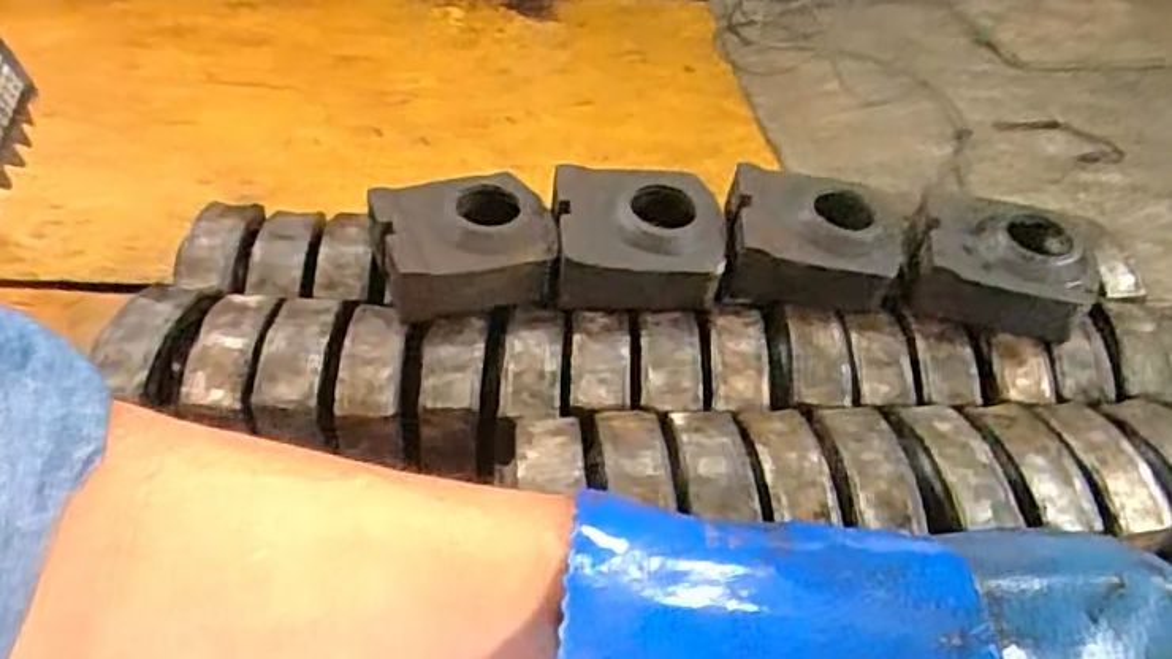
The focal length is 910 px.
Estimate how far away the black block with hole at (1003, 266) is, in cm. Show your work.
Endpoints: (911, 251), (1098, 289)
Physical size ≈ 21.4 cm
Apparent size = √((1098 - 911)² + (289 - 251)²) = 191 px
Depth = focal length × physical size / apparent size = 910 × 21.4 / 191 = 102.0 cm
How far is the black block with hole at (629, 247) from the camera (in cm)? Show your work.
Endpoints: (559, 239), (726, 239)
Physical size ≈ 18.7 cm
Apparent size = 726 - 559 = 167 px
Depth = focal length × physical size / apparent size = 910 × 18.7 / 167 = 101.9 cm
